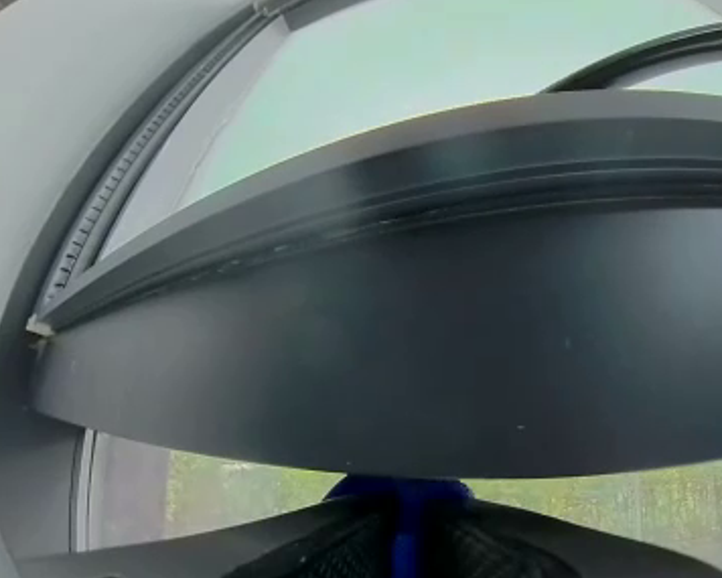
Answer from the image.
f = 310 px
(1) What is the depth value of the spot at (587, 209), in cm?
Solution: 7.8 cm
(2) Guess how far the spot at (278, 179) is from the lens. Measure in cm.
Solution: 10.7 cm
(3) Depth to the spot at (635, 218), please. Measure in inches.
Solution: 2.8 in
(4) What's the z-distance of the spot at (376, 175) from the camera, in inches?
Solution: 3.8 in
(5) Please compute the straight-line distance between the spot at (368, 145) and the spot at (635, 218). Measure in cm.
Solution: 8.6 cm
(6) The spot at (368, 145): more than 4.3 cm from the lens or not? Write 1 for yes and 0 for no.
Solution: 1
